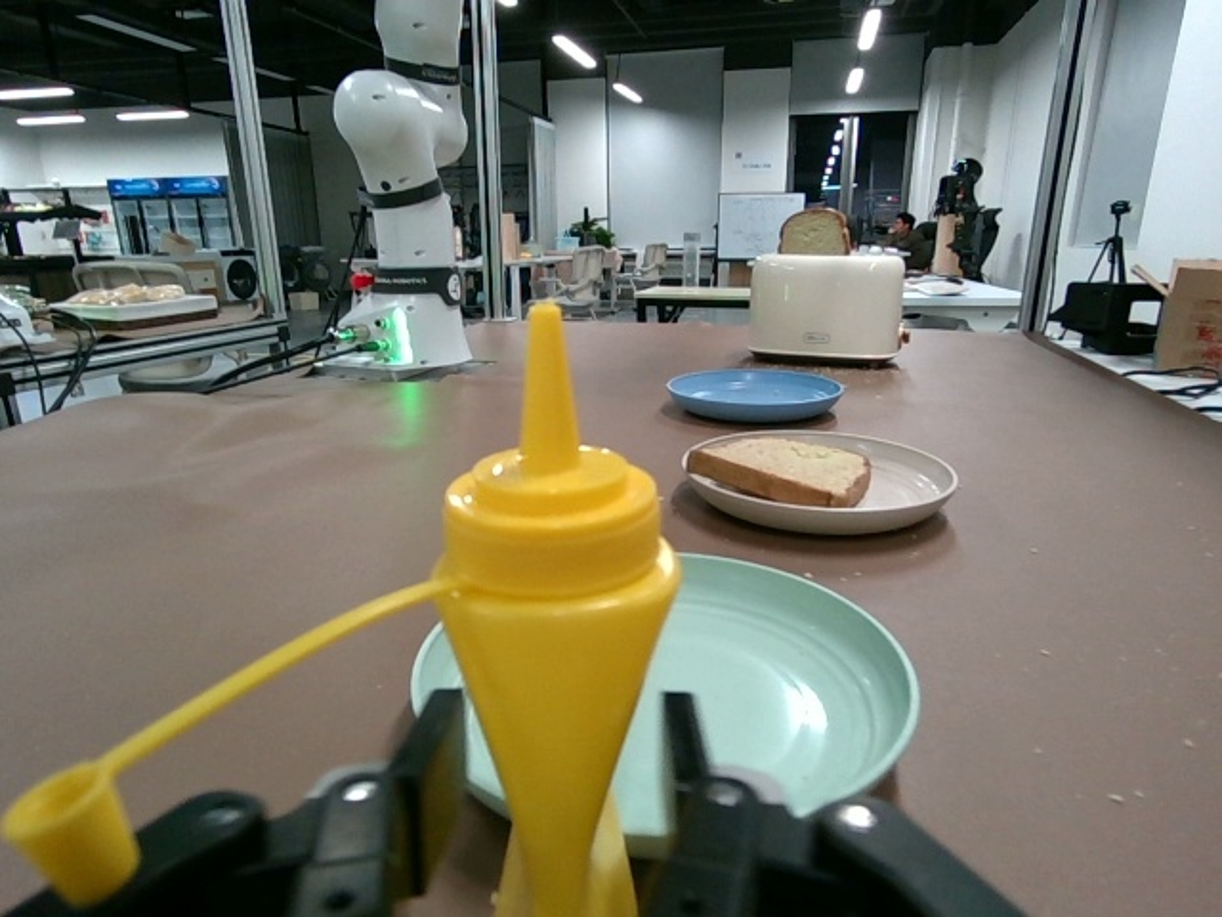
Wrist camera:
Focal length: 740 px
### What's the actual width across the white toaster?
approx. 15.2 centimetres

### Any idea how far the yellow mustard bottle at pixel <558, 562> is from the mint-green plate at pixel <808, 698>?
approx. 23.3 centimetres

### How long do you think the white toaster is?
approx. 22.9 centimetres

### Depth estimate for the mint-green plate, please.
approx. 30.8 centimetres

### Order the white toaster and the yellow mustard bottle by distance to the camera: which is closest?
the yellow mustard bottle

